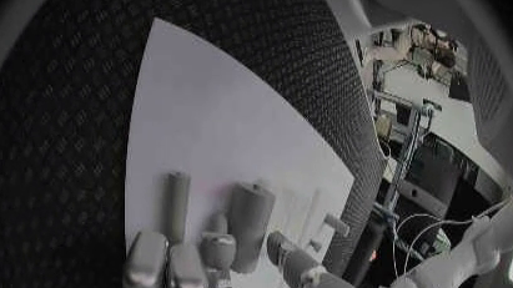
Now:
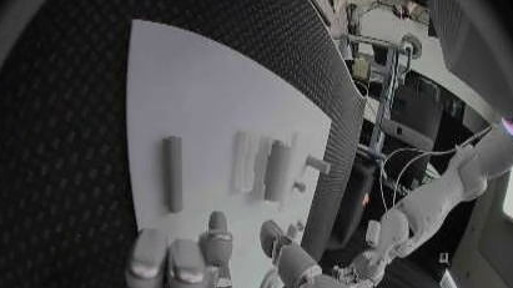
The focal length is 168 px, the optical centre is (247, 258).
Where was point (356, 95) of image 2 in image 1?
[379, 154]
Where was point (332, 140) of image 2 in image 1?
[351, 198]
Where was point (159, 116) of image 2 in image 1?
[167, 144]
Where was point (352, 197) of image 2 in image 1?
[361, 256]
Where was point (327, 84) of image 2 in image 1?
[354, 139]
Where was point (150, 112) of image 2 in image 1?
[157, 137]
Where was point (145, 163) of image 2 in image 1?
[143, 197]
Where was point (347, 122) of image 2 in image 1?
[367, 181]
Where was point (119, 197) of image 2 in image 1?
[110, 228]
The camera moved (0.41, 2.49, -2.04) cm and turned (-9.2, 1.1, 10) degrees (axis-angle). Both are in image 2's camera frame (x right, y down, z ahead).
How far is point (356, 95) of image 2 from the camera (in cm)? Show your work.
Match in image 1: (379, 154)
Lens distortion: too large to triangulate
Depth by eye ~ 36.1 cm
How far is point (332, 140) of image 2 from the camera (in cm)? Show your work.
Match in image 1: (351, 198)
Lens distortion: too large to triangulate
Depth by eye ~ 35.0 cm
